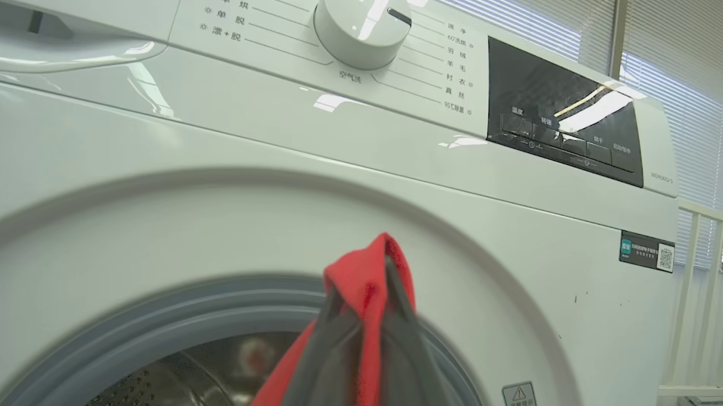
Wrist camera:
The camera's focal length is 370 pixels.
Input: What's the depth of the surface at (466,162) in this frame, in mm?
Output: 231 mm
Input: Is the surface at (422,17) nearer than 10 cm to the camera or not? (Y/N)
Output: N
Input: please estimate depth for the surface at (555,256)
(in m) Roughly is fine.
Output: 0.24 m
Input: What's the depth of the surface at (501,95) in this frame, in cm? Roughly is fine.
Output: 25 cm
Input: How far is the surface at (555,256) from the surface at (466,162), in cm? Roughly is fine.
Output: 9 cm
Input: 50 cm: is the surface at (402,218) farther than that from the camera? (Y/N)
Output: N
